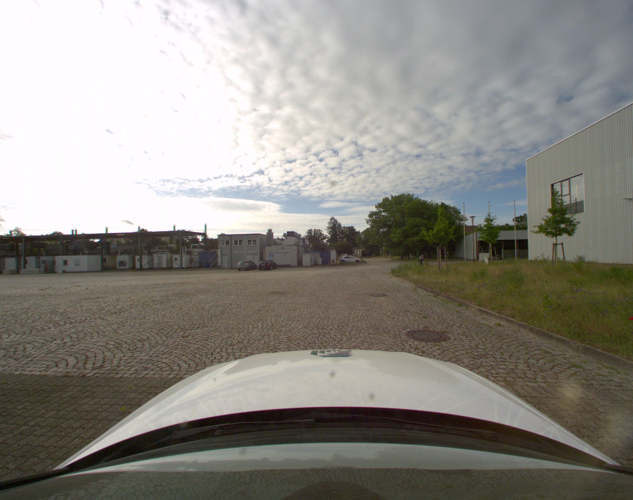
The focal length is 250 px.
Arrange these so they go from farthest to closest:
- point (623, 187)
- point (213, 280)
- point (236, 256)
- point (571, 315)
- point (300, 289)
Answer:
point (236, 256) > point (623, 187) > point (213, 280) > point (300, 289) > point (571, 315)

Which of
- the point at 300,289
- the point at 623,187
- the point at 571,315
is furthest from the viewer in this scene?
the point at 623,187

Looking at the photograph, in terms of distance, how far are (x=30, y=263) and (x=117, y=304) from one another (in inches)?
2611

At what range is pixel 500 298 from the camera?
6.75 meters

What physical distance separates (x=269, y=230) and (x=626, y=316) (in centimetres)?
4301

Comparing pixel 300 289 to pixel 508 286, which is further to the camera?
pixel 300 289

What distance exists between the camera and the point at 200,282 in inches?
673

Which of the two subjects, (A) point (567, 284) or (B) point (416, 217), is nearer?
(A) point (567, 284)

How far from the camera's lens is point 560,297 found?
5605mm

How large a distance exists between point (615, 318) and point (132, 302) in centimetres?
1273

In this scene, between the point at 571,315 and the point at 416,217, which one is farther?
the point at 416,217

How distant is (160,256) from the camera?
161ft

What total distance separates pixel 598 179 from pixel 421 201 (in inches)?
1246

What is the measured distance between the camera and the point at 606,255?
23594 millimetres

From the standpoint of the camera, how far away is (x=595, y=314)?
159 inches

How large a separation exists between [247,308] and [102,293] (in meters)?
10.2

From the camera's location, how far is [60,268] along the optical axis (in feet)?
152

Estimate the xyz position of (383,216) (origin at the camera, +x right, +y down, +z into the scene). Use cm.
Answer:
(1717, -824, 6283)

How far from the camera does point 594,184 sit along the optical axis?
24725mm

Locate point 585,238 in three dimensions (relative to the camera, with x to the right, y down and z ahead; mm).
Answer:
(29048, -1189, 25764)

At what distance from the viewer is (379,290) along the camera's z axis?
37.1ft

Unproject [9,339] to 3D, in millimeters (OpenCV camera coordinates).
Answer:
(-5941, 1712, 5143)

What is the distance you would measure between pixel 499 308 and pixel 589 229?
3130 cm
